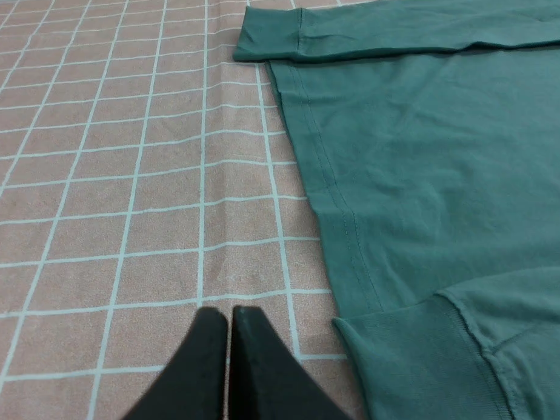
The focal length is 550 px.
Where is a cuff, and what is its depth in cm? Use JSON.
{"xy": [426, 375], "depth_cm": 24.5}
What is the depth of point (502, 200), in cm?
32.7
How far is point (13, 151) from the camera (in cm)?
42.9
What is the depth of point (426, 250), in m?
0.303
